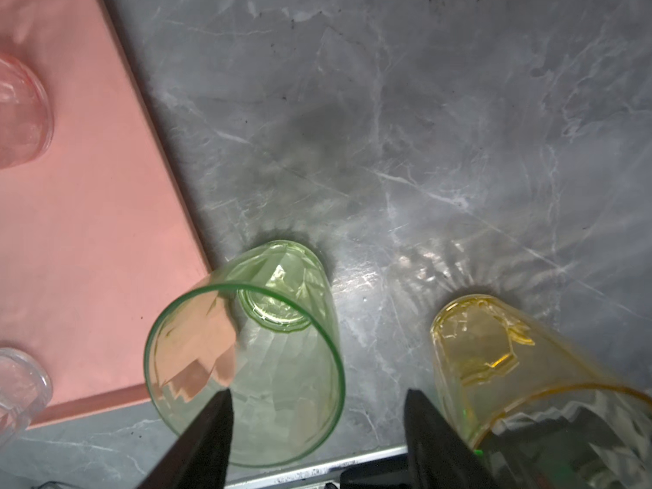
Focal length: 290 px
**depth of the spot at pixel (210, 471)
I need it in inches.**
Relative to the camera, the spot at pixel (210, 471) sits at a depth of 3.4 inches.

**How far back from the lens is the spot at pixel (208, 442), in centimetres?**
In this image, the depth of the spot at pixel (208, 442) is roughly 8.3 centimetres.

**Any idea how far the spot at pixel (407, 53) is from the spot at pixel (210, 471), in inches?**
The distance separating the spot at pixel (407, 53) and the spot at pixel (210, 471) is roughly 7.7 inches.

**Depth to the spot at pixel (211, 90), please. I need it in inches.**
The distance between the lens and the spot at pixel (211, 90) is 6.7 inches.

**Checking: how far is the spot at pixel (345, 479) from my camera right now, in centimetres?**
The spot at pixel (345, 479) appears at a camera distance of 24.2 centimetres.

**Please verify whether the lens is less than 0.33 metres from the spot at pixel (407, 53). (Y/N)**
Y

